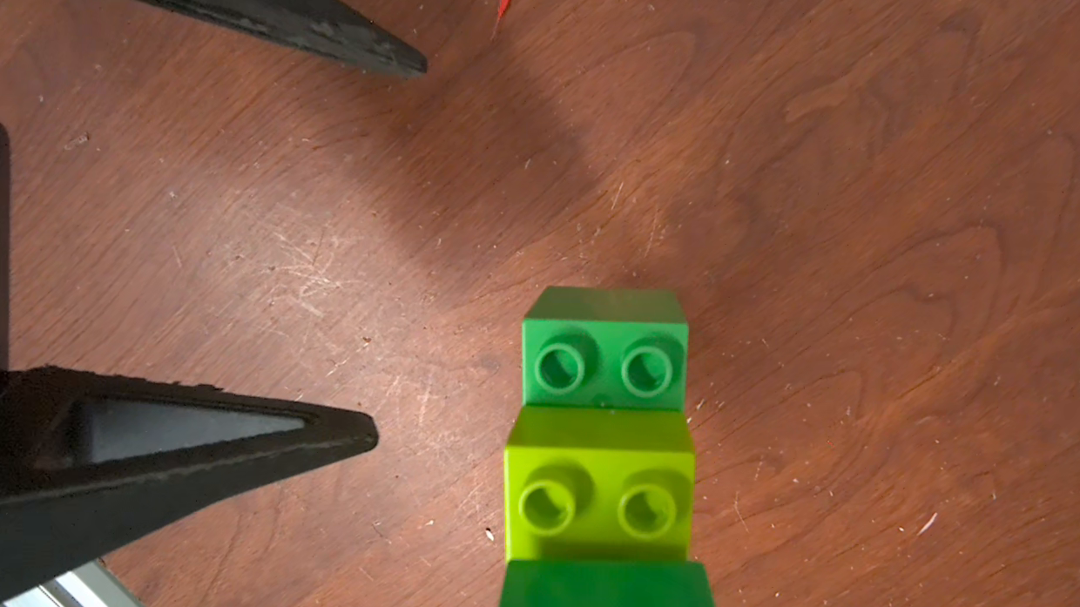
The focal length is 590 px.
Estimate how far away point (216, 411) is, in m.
0.135
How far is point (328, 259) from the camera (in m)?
0.239
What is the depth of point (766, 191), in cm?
23.4
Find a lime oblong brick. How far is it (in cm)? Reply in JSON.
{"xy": [597, 468], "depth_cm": 9.6}
